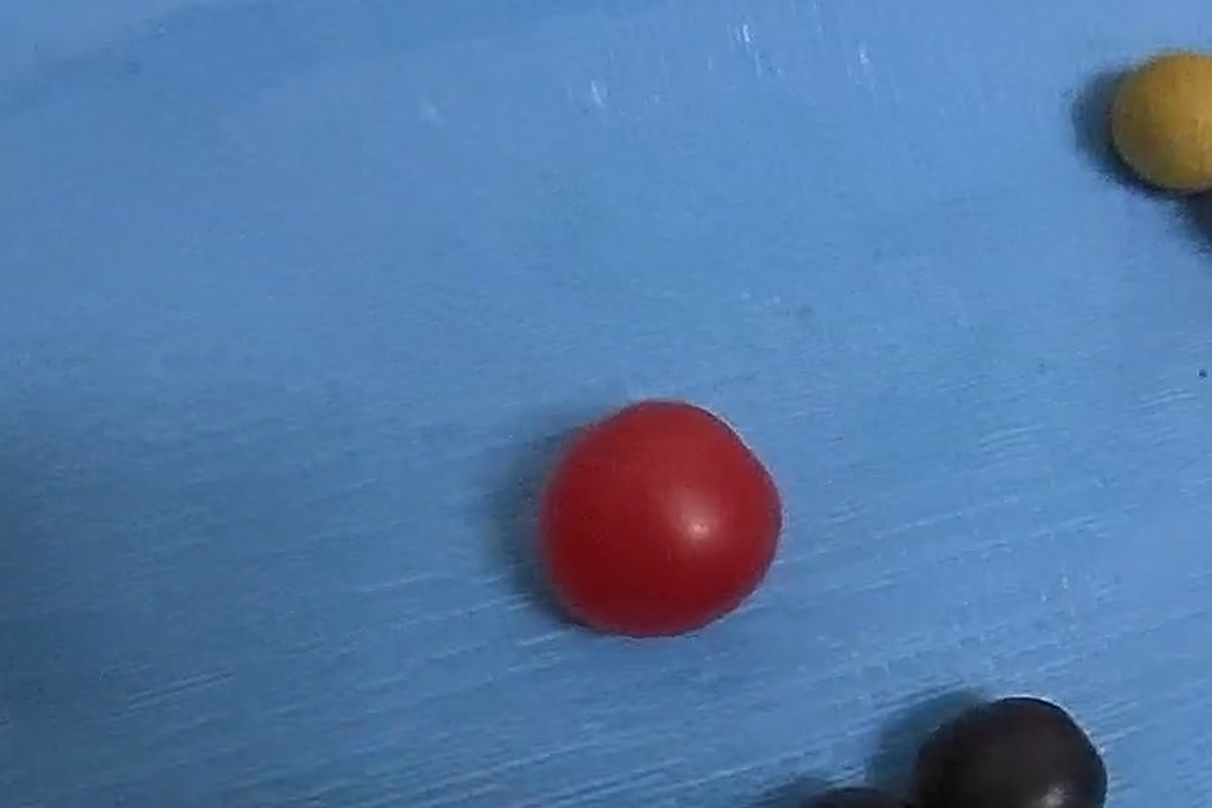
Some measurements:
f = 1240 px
Moving from the round red tomato @ (659, 511) to the dark round fruit @ (1010, 782), does the horizontal pixel coordinate increase?

yes

If a tracker's offset is estimated x minus true x (rightward positive), and it put the estimate on the dark round fruit @ (1010, 782) when the truth was the round red tomato @ (659, 511), is the offset positive or negative?

positive

